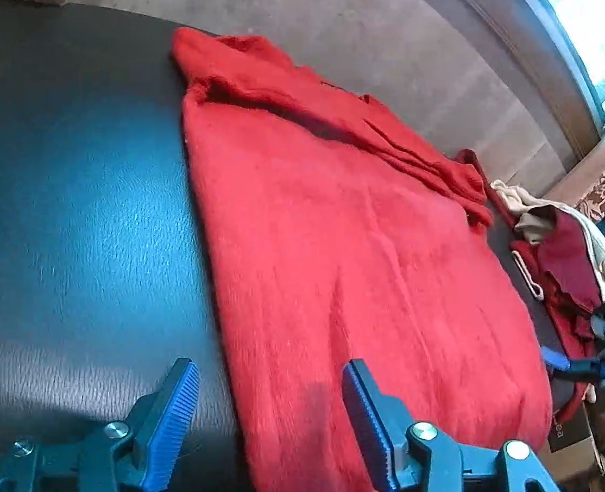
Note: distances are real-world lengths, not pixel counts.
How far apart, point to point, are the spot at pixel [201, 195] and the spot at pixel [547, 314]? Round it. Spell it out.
sixty-six centimetres
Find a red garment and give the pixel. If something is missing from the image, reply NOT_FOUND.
[347, 277]
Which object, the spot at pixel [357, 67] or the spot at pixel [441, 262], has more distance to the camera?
the spot at pixel [357, 67]
